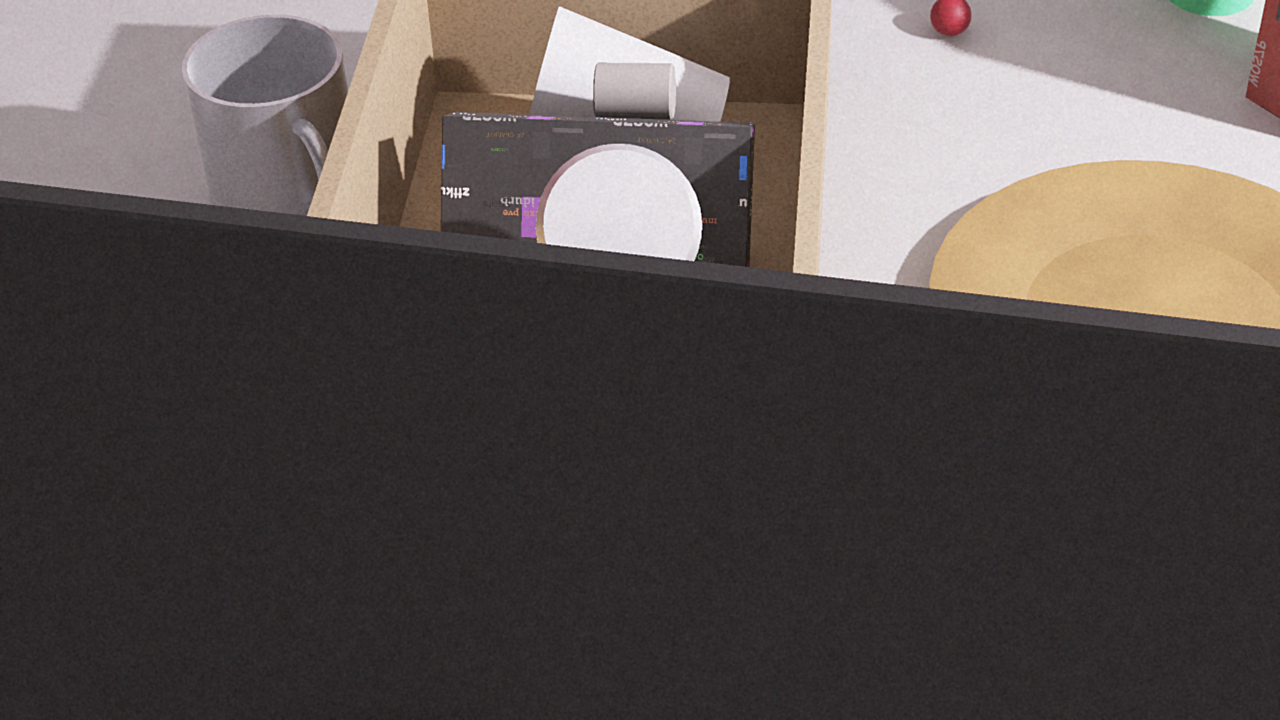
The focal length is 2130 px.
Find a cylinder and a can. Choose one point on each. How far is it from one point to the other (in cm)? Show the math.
Cylinder: pixel (634, 90), depth: about 119.0 cm
Can: pixel (621, 204), depth: about 109.2 cm
Difference across the image: about 7.1 cm
Depth difference = 119.0 - 109.2 = 9.8 cm
Distance = sqrt(difference across the image^2 + depth difference^2) = sqrt(7.1^2 + 9.8^2) = 12.1 cm
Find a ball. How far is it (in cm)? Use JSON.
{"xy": [950, 17], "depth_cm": 137.9}
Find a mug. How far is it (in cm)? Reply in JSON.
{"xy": [269, 135], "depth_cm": 120.6}
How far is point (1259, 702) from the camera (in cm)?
54.0
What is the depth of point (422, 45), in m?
1.310
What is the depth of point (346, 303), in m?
0.511
